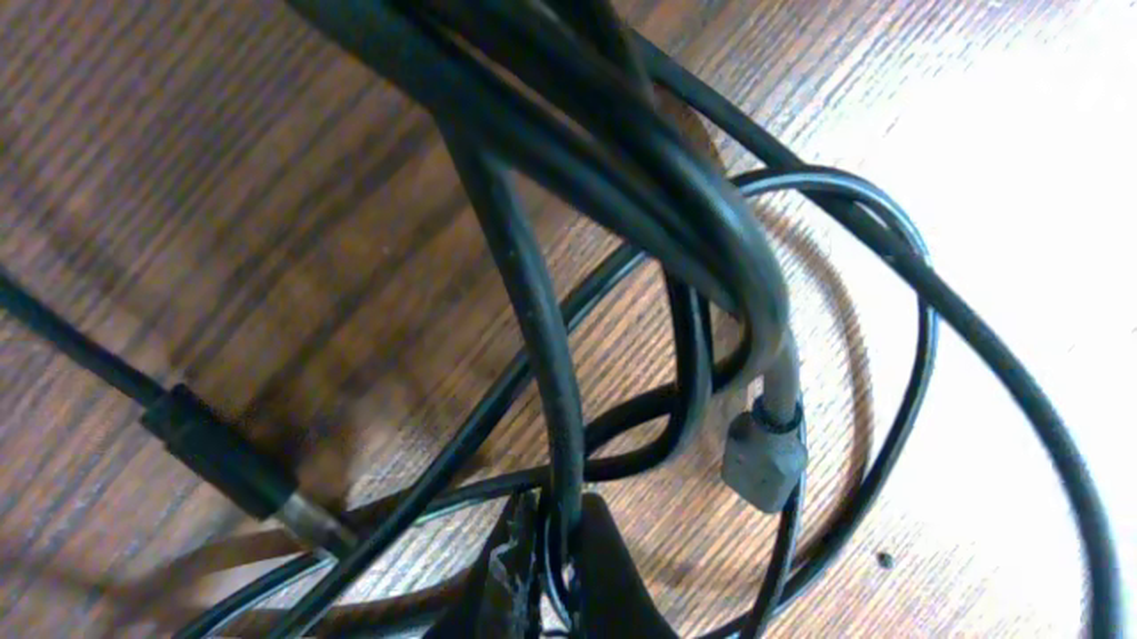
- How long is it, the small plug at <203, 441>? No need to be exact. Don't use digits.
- four centimetres
